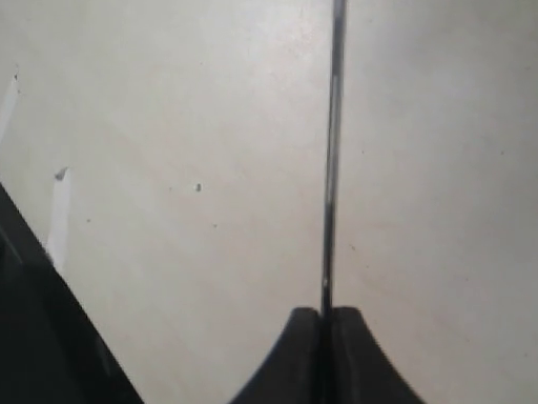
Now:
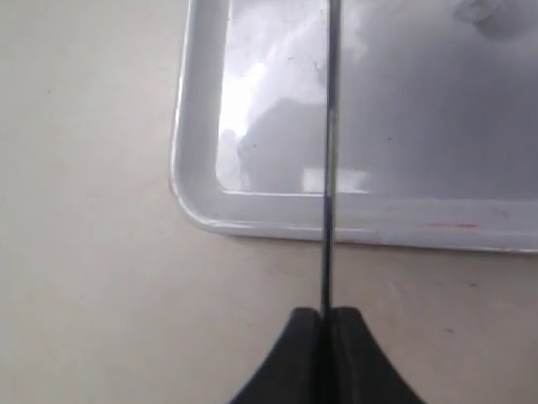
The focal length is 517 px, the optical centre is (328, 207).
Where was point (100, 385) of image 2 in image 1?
[214, 143]
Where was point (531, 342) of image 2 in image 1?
out of view
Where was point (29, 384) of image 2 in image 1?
[148, 149]
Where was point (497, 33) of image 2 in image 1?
out of view
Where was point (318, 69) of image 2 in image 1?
out of view
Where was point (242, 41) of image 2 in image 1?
out of view
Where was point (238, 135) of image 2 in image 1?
out of view
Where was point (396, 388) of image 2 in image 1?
on the gripper
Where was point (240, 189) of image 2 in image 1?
out of view
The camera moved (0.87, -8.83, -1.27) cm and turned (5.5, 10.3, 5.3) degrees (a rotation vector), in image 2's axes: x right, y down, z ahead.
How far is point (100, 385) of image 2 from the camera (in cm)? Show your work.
Same point in image 1: (214, 143)
Lens distortion: small
Corrected for the turn = (214, 143) rotated by (-5.5, -10.3, -5.3) degrees = (109, 207)
Disparity in y = 207 - 385 = -178 px
Pixels from centre = 207 - 207 = 0 px
Depth = (focal length * move down - pixels from centre * move ahead) / disparity = (517 * (-8.83) - 0 * (-1.27)) / (-178) = (-4565.11 - 0) / (-178) = -4565.11 / (-178) = 25.6 cm
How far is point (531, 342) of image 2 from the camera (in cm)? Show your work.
Same point in image 1: out of view, so can't triangulate
Depth ≈ 18.0 cm
